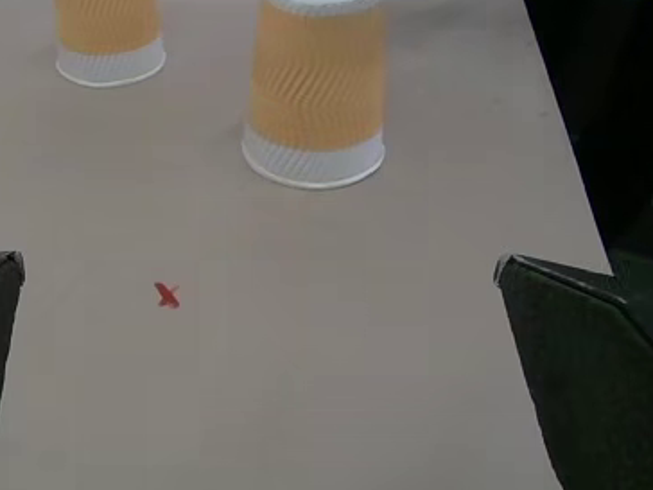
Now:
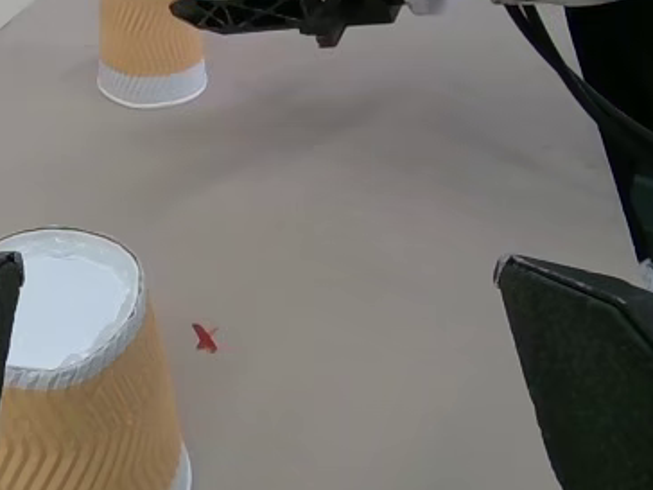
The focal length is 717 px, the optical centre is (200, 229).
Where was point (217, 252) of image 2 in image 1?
[178, 216]
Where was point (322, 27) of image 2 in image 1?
moved
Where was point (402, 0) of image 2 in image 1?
moved
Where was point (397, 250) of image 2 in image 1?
[354, 204]
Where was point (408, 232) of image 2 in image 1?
[364, 186]
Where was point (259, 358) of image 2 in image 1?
[220, 312]
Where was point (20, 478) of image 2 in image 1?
out of view
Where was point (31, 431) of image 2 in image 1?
out of view
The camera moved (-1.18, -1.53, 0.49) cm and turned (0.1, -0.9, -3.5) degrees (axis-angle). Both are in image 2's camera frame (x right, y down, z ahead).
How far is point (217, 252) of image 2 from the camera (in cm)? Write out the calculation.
Same point in image 1: (178, 216)
Lens distortion: small
With the camera's turn undone = (178, 216) rotated by (-0.1, 0.9, 3.5) degrees = (190, 216)
Parallax in y = 216 - 252 = -36 px
Pixels from centre = 216 - 229 = -13 px
Depth = (focal length × move down - pixels from centre × move ahead) / parallax = (717 × (-1.53) - (-13) × 0.49) / (-36) = (-1097.01 - (-6.37)) / (-36) = -1090.64 / (-36) = 30.3 cm
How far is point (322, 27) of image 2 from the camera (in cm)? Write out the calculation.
Same point in image 1: it moved, so can't triangulate
Depth by eye ≈ 33.3 cm
